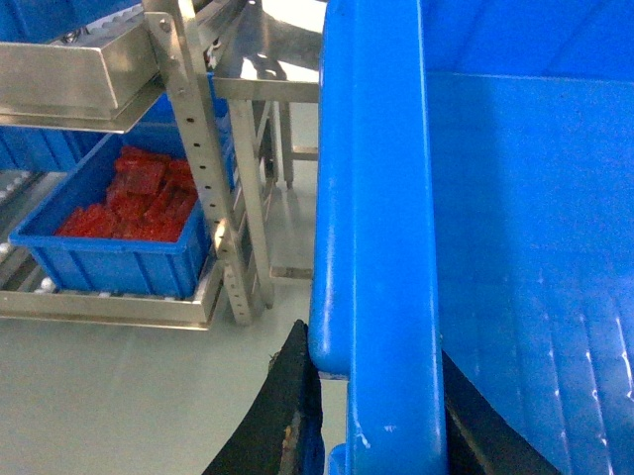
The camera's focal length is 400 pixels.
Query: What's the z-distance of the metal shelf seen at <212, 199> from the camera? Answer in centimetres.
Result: About 80.2 cm.
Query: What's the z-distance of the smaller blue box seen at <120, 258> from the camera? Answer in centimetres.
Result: About 80.7 cm.
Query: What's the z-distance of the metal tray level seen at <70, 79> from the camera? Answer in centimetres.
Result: About 46.4 cm.
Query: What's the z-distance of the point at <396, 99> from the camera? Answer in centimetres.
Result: About 7.9 cm.
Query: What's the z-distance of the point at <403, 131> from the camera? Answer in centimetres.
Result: About 7.7 cm.
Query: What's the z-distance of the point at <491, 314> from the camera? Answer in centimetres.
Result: About 22.9 cm.
